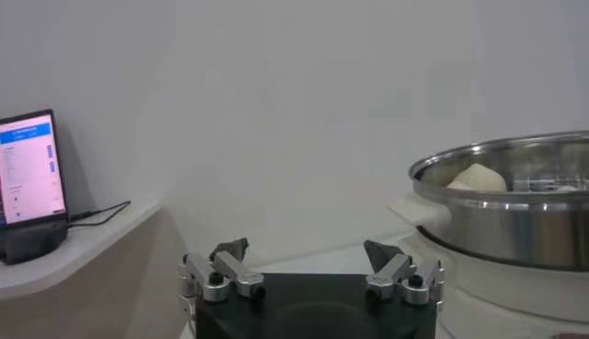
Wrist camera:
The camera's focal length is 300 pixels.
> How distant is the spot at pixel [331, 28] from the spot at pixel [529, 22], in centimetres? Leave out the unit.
41.6
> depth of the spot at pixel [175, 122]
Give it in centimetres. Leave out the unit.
68.1
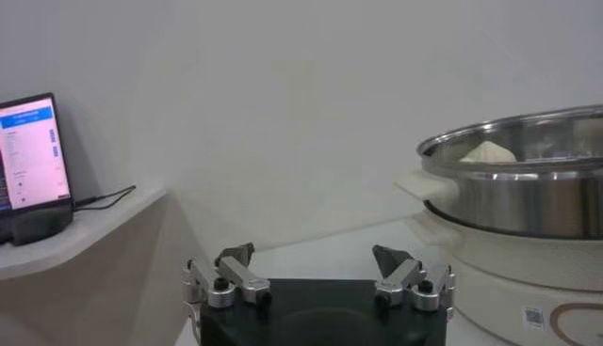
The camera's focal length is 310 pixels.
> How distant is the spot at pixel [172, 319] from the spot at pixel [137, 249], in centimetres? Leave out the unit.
20.6
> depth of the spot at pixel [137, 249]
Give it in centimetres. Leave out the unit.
75.4
